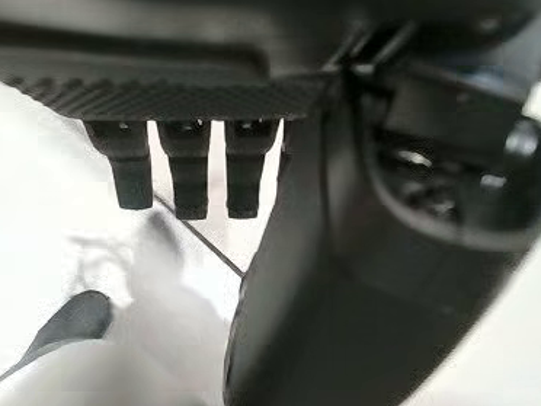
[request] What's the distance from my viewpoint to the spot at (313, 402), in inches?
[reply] Roughly 2.9 in from the viewpoint.
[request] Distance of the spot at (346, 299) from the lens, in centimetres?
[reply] 6.0 cm or so.
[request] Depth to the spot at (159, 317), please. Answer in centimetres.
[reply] Close to 64.9 cm.
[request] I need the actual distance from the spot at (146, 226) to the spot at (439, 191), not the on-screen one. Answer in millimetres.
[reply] It comes to 642 mm.
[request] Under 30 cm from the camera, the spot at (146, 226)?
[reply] No.
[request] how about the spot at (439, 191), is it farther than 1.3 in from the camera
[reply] Yes.
